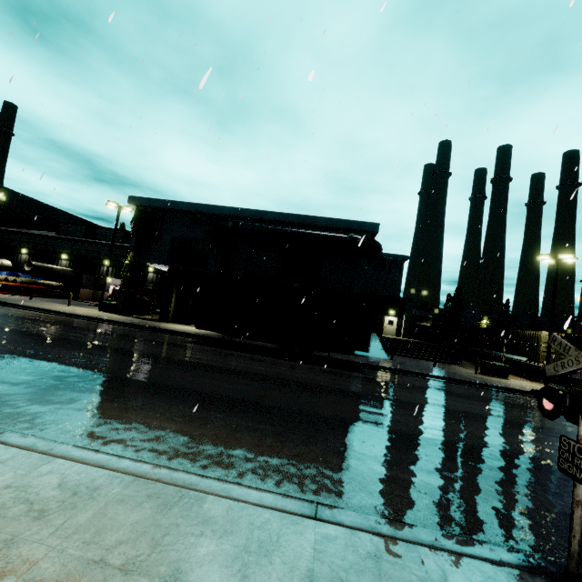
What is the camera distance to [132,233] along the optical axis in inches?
1033

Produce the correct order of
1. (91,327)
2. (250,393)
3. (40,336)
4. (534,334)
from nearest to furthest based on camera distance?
(250,393), (40,336), (91,327), (534,334)

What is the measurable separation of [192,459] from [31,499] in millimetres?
2280

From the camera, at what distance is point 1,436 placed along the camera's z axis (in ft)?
14.8

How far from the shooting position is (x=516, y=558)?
141 inches

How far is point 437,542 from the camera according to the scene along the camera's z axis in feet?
12.0

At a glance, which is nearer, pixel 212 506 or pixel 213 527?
pixel 213 527

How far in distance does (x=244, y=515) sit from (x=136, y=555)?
4.03 feet

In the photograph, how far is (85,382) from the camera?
827 cm

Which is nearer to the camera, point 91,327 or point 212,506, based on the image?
point 212,506

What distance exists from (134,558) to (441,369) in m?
23.3

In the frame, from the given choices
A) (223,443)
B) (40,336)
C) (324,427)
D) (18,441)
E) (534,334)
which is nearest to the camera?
(18,441)

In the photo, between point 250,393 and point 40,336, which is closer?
point 250,393

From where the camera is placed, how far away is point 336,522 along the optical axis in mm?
3730

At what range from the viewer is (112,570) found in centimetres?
268

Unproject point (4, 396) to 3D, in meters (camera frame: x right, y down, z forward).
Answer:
(-6.45, 2.38, 6.54)

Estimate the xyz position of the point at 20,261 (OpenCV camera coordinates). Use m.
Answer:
(-35.62, -3.89, 38.31)

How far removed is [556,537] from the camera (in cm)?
456

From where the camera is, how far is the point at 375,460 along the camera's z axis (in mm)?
6215

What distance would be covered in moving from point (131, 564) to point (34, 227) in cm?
6579

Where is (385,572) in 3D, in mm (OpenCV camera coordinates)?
(1008, 3013, 3115)

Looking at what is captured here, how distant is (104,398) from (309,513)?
19.8 feet

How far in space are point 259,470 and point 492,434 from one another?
8.15 m
